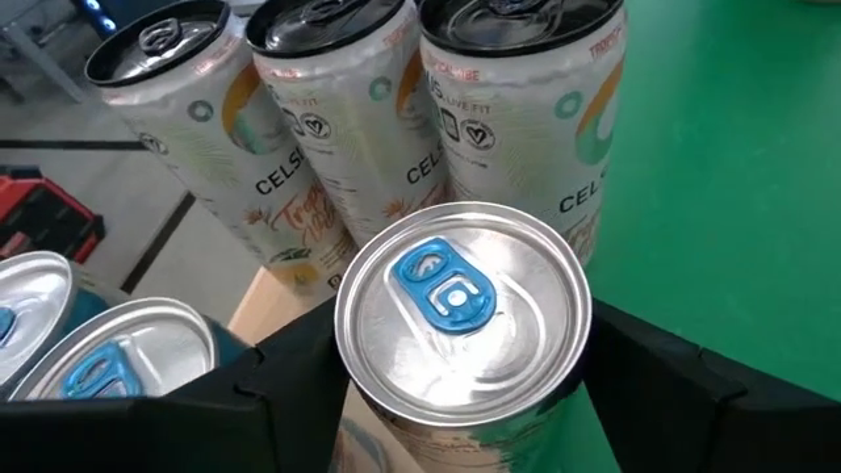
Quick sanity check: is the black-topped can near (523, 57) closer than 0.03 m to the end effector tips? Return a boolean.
False
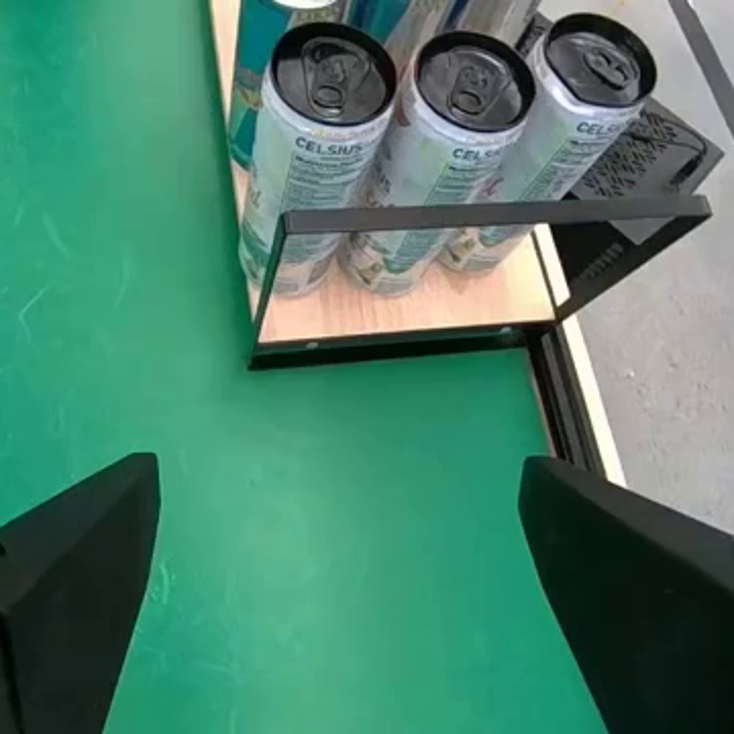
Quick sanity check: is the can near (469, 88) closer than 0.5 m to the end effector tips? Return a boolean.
True
